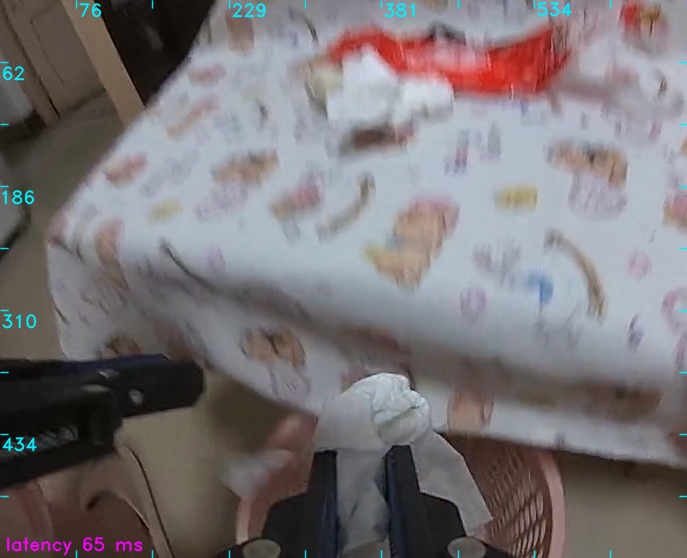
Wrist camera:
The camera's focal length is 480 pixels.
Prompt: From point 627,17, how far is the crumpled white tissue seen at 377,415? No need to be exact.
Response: ~12 inches

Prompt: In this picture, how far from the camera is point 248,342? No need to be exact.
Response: ~10 inches

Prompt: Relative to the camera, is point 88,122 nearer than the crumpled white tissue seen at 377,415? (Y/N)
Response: N

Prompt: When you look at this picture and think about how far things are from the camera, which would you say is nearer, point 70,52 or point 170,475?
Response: point 170,475

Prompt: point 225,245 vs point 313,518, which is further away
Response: point 225,245

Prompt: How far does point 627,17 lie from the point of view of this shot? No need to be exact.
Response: ~10 inches

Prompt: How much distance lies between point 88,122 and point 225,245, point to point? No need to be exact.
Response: ~77 inches

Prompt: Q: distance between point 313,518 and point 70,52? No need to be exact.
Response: ~97 inches

